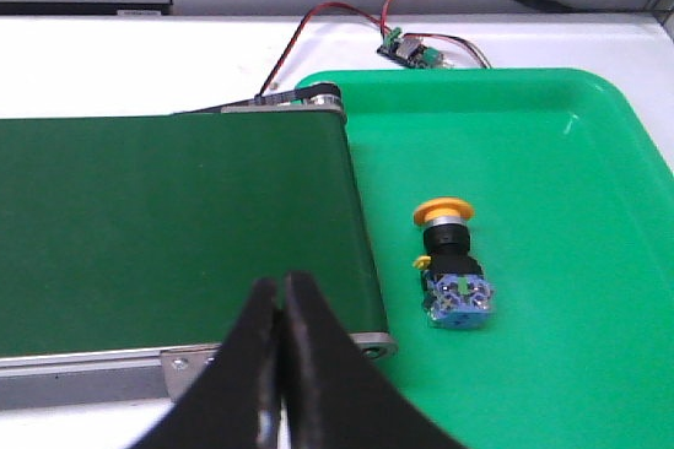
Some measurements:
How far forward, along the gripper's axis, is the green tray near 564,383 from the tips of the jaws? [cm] approximately 18 centimetres
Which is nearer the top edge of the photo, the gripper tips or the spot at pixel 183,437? the gripper tips
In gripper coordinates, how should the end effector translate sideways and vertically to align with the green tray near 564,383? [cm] 16 centimetres to the right; 17 centimetres down
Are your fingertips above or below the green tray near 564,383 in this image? above
